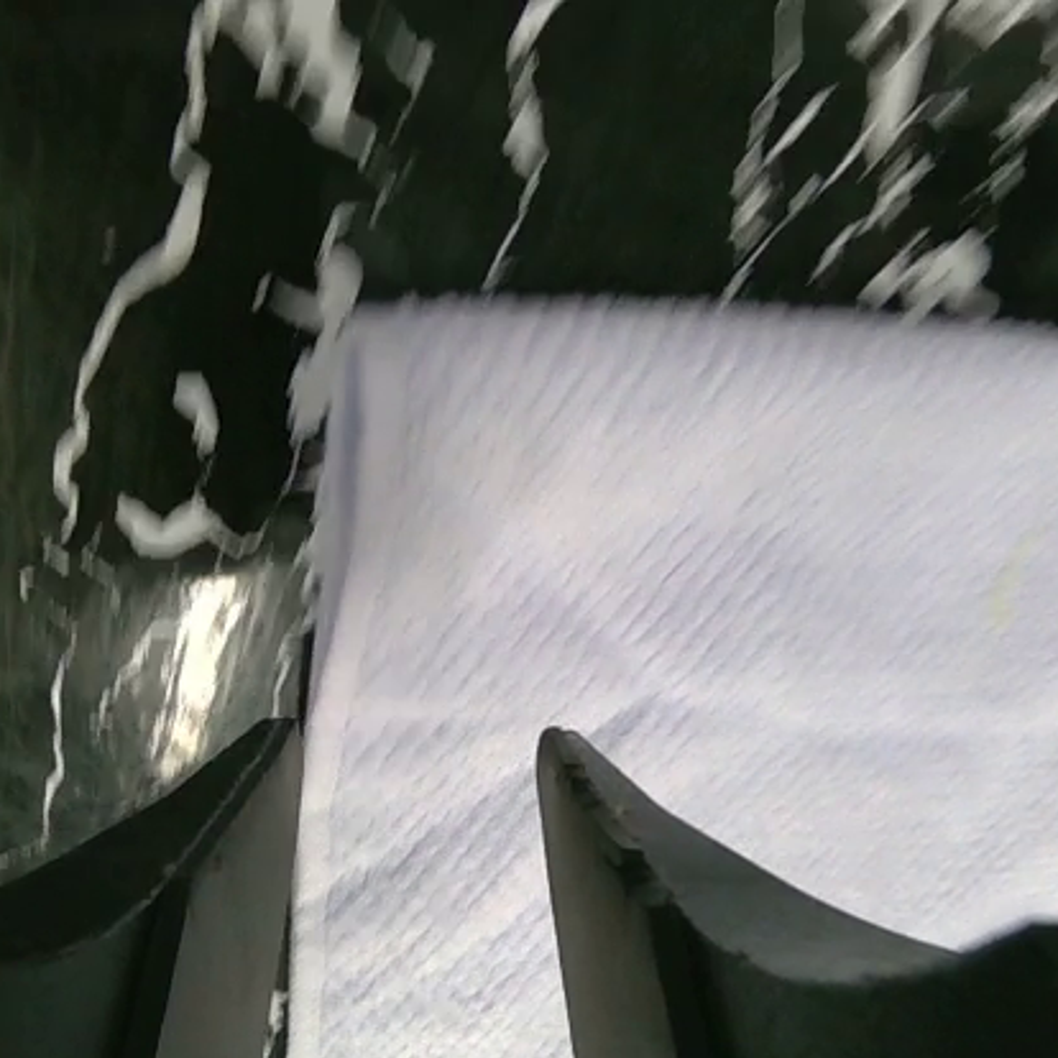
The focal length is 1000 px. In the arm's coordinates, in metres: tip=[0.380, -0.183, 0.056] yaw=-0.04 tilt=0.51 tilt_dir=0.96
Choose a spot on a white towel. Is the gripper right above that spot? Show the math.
White towel: pixel (882, 589)
Where the gripper would land: (351, 626)
Error right in the picture ~ 0.118 m
Error up in the picture ~ -0.004 m
Picture right, in the arm's axes = (cos(yaw), sin(yaw)) = (cos(-0.04), sin(-0.04)) = (0.999, -0.040)
Picture up, in the arm's axes = (-sin(yaw), cos(yaw)) = (0.040, 0.999)
Move = error right * picture right + error up * picture up = 0.118 * (0.999, -0.040) + (-0.004) * (0.040, 0.999) = (0.118, -0.009) m
Goal = tip + move = (0.380, -0.183) + (0.118, -0.009) = (0.498, -0.192) m
Length of the move = sqrt(0.118**2 + (-0.009)**2) = 0.118 m
Lined up (within 0.02 m)? 0.118 >= 0.02, so no
